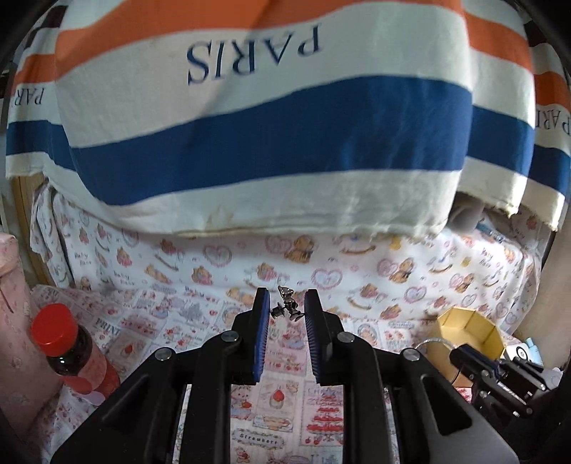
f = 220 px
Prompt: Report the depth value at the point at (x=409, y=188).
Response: 12.0 cm

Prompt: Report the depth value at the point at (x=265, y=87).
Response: 14.2 cm

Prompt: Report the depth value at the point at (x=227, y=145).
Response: 15.8 cm

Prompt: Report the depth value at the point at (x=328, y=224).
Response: 14.8 cm

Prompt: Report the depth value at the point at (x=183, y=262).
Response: 25.9 cm

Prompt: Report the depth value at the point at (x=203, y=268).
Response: 26.0 cm

